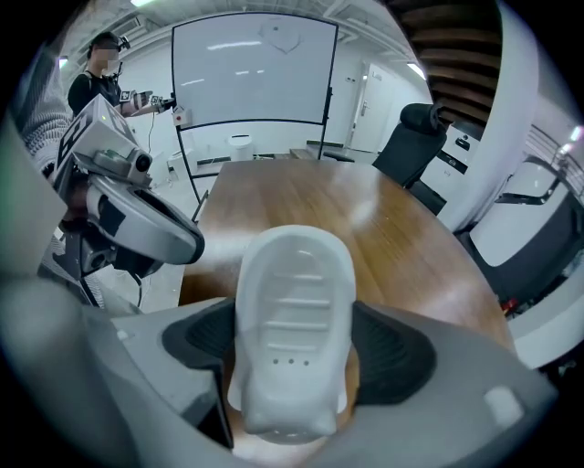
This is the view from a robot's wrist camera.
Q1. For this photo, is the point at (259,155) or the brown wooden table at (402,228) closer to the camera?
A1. the brown wooden table at (402,228)

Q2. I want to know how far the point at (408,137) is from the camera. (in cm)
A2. about 56 centimeters

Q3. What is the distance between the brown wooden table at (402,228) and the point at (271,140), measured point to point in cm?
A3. about 288 centimeters

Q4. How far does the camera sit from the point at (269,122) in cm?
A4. about 211 centimeters

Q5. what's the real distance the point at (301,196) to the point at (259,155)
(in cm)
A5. about 283 centimeters

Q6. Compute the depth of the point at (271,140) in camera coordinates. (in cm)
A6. about 239 centimeters

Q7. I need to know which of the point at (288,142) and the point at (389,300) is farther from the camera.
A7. the point at (288,142)

